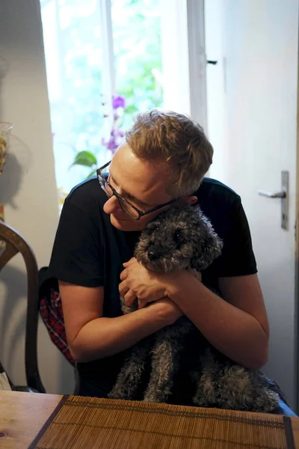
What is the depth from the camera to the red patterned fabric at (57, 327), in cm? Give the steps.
Opposite edges: (53, 288), (69, 363)
Real size across the line of sight ~ 25.5 cm
Size in the image = sqrt((69 - 53)**2 + (363 - 288)**2) = 77 px
Focal length ~ 430 px
Distance from the camera = focal length * real size / size in the image = 430 * 25.5 / 77 = 142.4 cm
